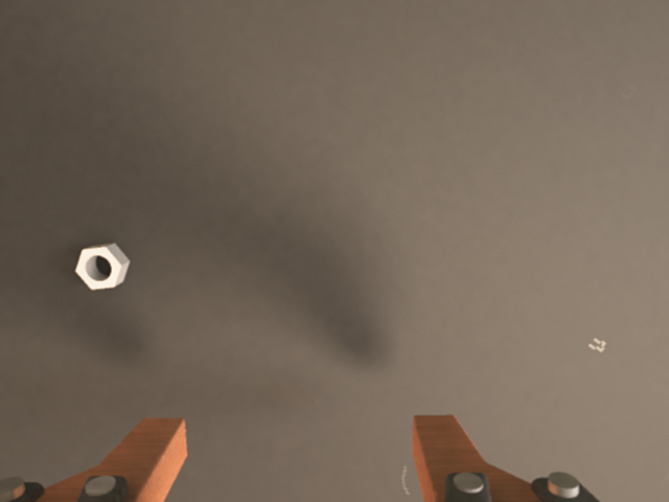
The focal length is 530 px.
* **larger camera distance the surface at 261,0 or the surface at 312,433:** the surface at 312,433
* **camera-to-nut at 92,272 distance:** 5 inches
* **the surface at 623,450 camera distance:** 5 inches
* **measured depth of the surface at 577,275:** 5 inches
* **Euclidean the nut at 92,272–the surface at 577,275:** 5 inches
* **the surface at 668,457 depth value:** 5 inches
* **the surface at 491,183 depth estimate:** 5 inches
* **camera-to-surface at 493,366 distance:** 5 inches
